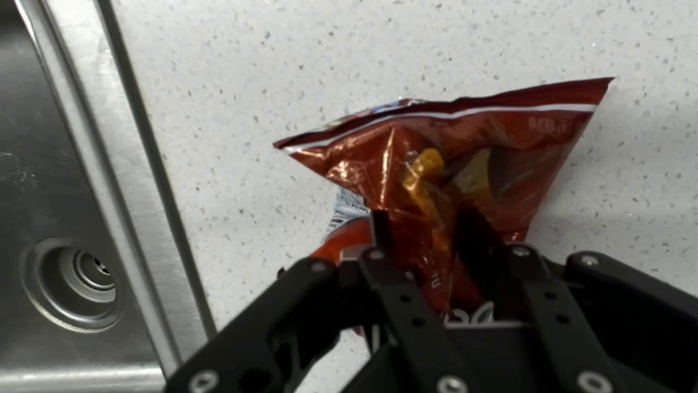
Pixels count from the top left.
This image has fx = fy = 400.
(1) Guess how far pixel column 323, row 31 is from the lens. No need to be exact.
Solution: 190 mm
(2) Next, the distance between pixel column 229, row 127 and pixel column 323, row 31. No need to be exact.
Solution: 69 mm
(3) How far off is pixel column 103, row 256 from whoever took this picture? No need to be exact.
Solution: 410 mm
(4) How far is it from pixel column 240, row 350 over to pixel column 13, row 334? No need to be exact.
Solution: 528 mm
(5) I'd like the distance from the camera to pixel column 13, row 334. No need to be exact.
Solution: 451 mm
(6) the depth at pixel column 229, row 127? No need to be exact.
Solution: 211 mm
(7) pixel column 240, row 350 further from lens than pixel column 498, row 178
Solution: No
